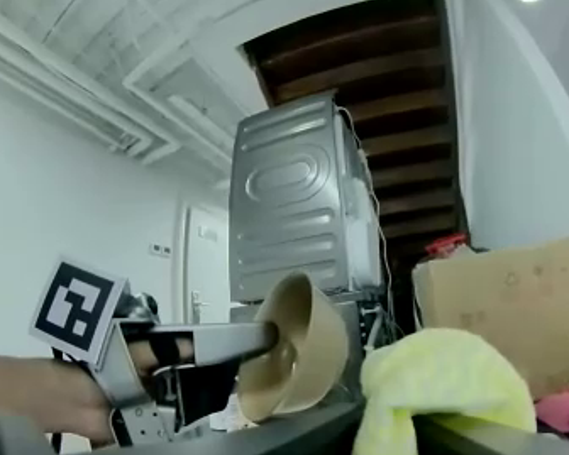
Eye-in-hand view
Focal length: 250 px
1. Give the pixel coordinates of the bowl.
column 290, row 347
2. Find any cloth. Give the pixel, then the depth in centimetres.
column 407, row 445, 6.4 cm
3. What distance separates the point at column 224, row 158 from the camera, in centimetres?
Approx. 248.1 cm
